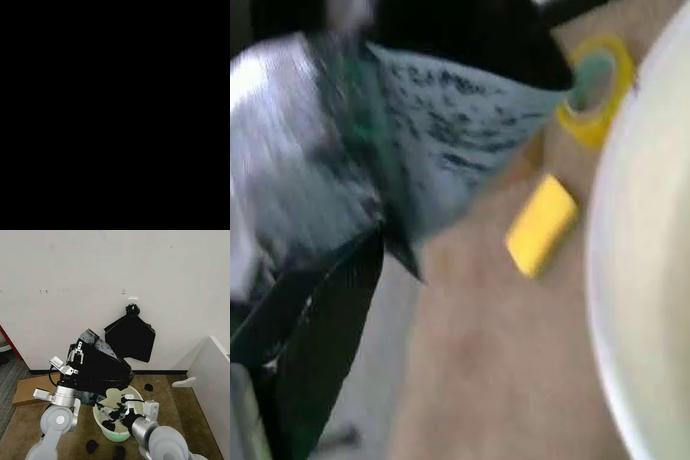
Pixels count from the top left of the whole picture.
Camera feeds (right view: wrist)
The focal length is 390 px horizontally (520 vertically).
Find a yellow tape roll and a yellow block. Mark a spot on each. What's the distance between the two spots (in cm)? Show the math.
Yellow tape roll: pixel (596, 86), depth ≈ 57.7 cm
Yellow block: pixel (541, 225), depth ≈ 56.5 cm
Offset in the image plane ≈ 17.6 cm
Depth offset = 57.7 - 56.5 = 1.2 cm
Straight-line distance = √(offset in the image plane² + depth offset²) = √(17.6² + 1.2²) = 17.6 cm
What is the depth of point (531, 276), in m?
0.567
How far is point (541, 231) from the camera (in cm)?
56.3
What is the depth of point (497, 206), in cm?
67.4
